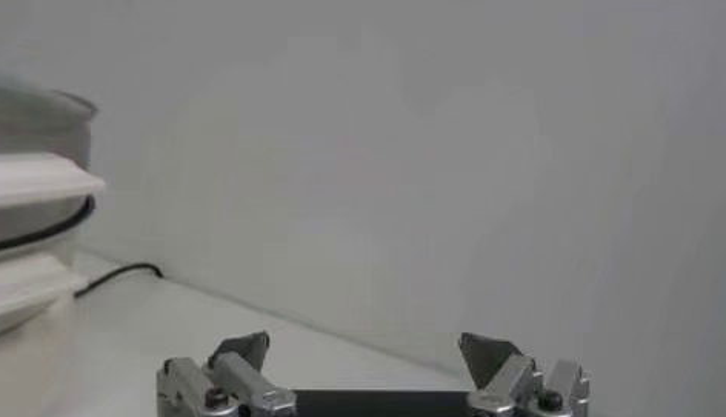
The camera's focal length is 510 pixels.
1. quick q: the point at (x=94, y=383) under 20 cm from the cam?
No
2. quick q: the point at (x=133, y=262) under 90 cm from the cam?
Yes
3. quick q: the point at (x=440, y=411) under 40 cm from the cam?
Yes
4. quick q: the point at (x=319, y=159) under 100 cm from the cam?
Yes
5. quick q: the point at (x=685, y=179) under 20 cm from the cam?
No
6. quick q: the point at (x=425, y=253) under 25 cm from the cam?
No
